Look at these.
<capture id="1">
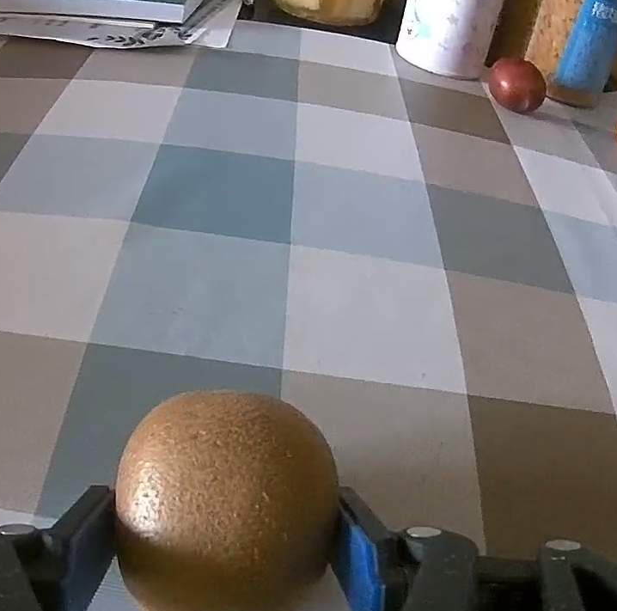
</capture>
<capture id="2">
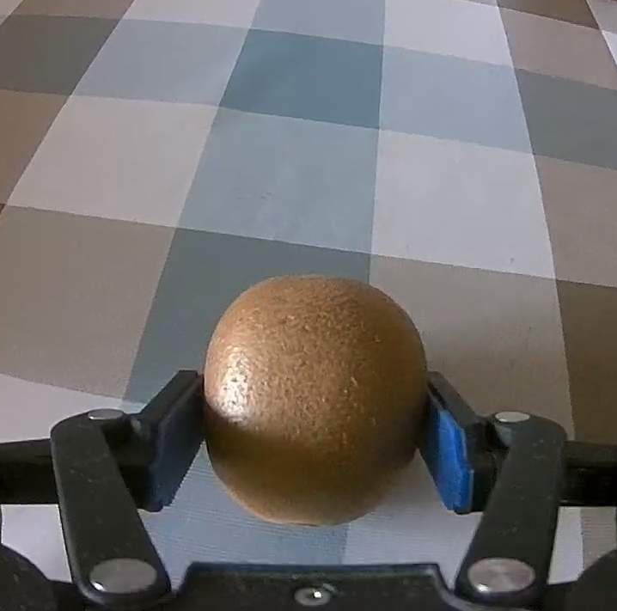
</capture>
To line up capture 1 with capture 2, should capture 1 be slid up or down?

up

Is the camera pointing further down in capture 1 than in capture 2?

no

